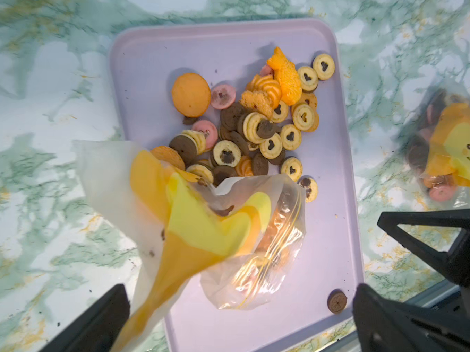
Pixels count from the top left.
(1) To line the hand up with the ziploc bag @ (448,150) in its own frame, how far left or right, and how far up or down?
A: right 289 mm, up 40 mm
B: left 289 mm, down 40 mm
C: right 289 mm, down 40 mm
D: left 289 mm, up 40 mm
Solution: C
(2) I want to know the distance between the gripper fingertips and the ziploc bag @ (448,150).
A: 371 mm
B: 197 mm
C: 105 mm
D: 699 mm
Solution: A
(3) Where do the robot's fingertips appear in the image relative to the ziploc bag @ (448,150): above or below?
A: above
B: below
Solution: B
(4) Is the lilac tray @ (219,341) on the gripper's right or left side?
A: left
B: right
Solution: A
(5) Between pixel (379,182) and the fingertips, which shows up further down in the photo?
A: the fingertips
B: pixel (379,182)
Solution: A
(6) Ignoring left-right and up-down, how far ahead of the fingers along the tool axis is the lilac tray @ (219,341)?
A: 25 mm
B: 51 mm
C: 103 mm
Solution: C
